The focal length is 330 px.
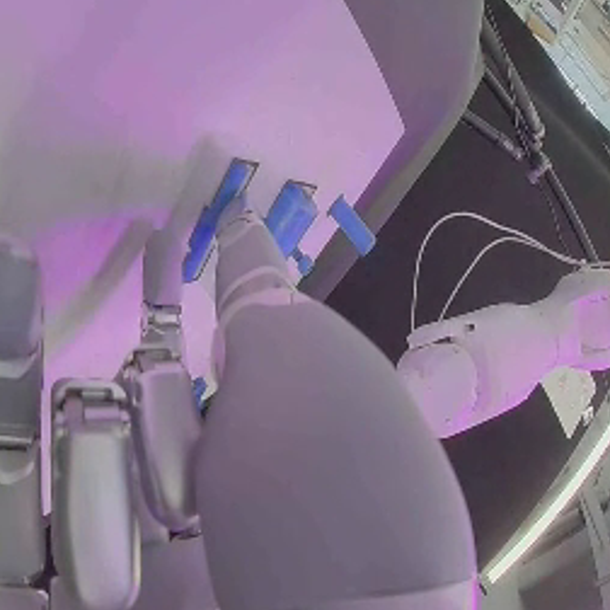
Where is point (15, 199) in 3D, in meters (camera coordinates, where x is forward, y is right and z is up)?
(0.059, -0.070, 0.024)

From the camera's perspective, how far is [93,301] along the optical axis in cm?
11.1

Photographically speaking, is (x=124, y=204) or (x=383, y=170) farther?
(x=383, y=170)

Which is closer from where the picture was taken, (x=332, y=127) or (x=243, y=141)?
(x=243, y=141)

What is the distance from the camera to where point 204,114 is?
3.92 inches

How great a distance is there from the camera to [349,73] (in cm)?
15.9

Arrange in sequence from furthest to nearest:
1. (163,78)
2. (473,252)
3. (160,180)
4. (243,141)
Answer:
(473,252) > (243,141) > (160,180) > (163,78)

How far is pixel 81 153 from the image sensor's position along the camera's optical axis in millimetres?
69

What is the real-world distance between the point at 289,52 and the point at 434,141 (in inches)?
21.71

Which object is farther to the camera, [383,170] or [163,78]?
[383,170]

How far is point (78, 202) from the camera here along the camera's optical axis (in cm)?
7.8

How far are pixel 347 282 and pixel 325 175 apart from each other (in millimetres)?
621

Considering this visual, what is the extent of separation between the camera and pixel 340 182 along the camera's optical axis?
0.261 metres

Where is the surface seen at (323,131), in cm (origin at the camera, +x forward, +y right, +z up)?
(17.9, 1.3, 7.8)

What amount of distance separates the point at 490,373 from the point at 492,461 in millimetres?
852

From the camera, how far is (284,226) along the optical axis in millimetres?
149

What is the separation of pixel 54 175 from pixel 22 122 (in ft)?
0.056

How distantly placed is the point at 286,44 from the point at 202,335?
0.187 m

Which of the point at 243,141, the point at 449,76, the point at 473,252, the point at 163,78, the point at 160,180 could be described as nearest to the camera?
the point at 163,78

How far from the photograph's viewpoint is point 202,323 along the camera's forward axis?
23.1cm

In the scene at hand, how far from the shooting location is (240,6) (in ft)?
0.266

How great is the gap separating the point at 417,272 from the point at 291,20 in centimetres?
73.0

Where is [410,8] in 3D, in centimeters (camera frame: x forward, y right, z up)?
(16.7, 7.0, 13.9)
